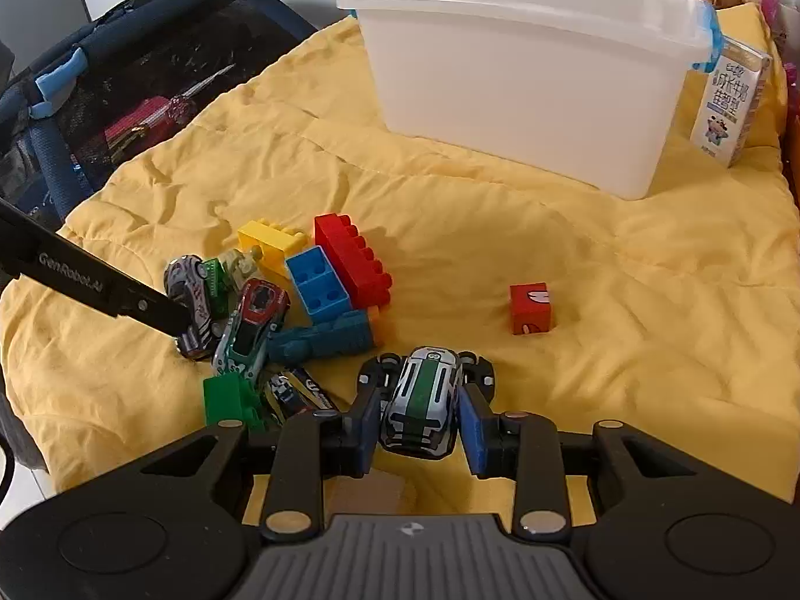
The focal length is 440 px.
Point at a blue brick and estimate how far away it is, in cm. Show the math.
Position in the image: (322, 293)
Edges: (298, 294), (337, 276)
Size in the image = sqrt((337 - 298)^2 + (294 - 276)^2) = 43 px
Real size ≈ 2.5 cm
Distance = focal length * real size / size in the image = 440 * 2.5 / 43 = 25.6 cm
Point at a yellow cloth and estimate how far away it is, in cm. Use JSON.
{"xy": [677, 335], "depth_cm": 21.5}
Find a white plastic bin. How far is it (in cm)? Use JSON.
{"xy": [547, 64], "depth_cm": 24.4}
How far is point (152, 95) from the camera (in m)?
0.808
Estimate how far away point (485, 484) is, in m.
0.180
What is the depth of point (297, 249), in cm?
26.6
